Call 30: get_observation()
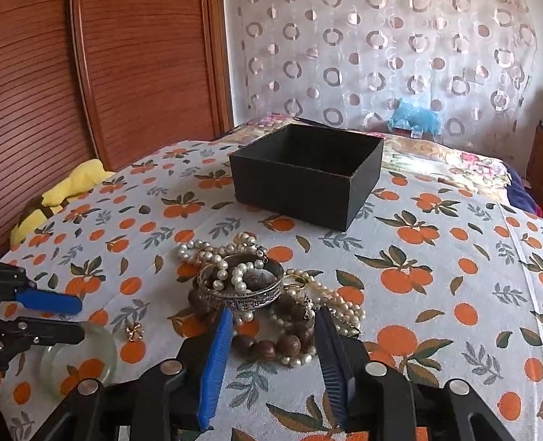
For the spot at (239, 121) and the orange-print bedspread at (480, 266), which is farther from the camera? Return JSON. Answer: {"answer": "spot at (239, 121)"}
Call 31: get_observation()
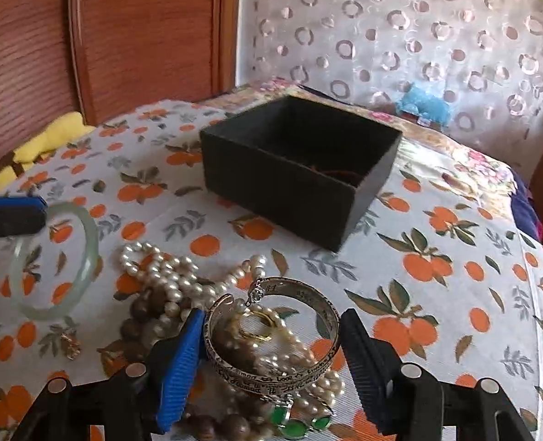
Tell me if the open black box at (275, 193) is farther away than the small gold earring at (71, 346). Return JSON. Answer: {"answer": true}
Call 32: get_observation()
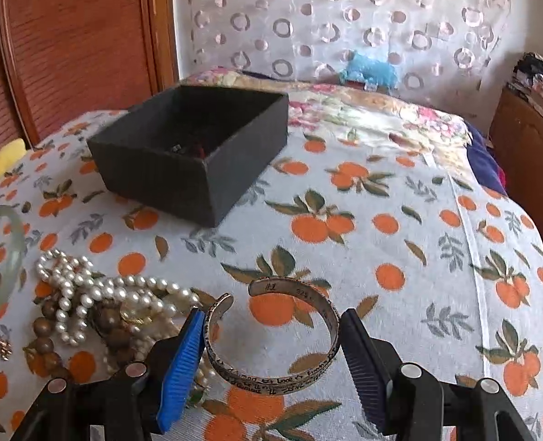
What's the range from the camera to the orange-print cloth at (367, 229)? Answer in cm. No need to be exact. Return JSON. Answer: {"answer_cm": 20}
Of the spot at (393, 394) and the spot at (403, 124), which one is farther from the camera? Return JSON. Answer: {"answer": "spot at (403, 124)"}
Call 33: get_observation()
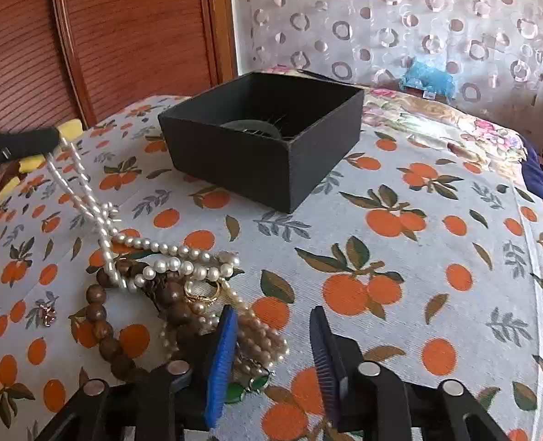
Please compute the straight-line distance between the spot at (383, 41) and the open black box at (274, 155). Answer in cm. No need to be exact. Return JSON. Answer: {"answer_cm": 199}
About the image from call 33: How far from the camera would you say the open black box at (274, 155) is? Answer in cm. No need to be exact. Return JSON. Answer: {"answer_cm": 17}
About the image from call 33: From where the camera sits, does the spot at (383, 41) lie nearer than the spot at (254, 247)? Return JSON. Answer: {"answer": false}
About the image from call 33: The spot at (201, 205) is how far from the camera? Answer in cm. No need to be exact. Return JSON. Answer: {"answer_cm": 21}
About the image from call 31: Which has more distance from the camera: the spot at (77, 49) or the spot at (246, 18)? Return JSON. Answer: {"answer": "spot at (246, 18)"}
